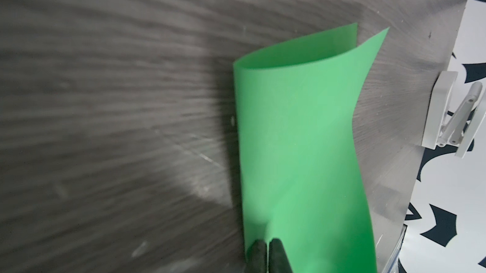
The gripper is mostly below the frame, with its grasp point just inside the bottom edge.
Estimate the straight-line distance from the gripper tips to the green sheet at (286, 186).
30mm

